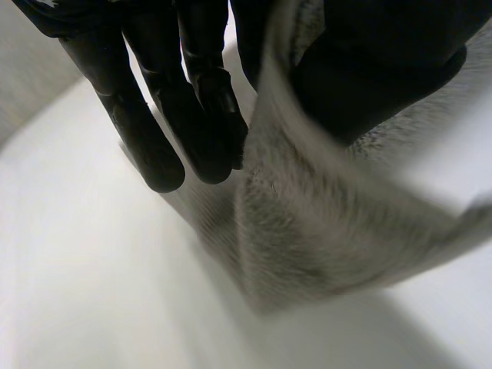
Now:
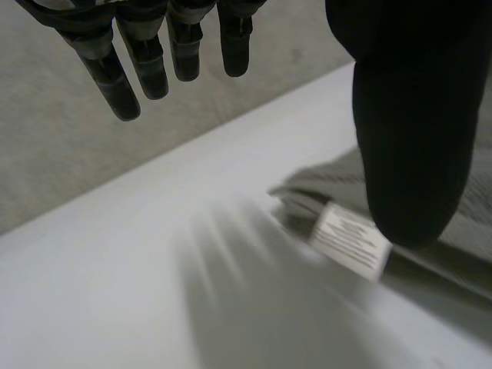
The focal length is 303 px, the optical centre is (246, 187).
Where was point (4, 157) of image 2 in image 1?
out of view
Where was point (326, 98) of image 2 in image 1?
out of view
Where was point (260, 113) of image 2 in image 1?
out of view
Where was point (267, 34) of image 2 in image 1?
out of view
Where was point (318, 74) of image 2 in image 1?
out of view
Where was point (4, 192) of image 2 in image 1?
out of view
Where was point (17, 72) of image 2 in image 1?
out of view
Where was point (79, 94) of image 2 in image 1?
out of view
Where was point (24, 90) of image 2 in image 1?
out of view
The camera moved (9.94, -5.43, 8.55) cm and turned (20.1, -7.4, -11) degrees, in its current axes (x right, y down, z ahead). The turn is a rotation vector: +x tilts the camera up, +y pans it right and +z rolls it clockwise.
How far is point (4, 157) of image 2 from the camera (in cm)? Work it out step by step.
Match in image 1: out of view, so can't triangulate
Depth by eye ≈ 56.9 cm
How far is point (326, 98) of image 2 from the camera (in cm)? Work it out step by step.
Match in image 1: out of view, so can't triangulate
Depth by eye ≈ 61.0 cm
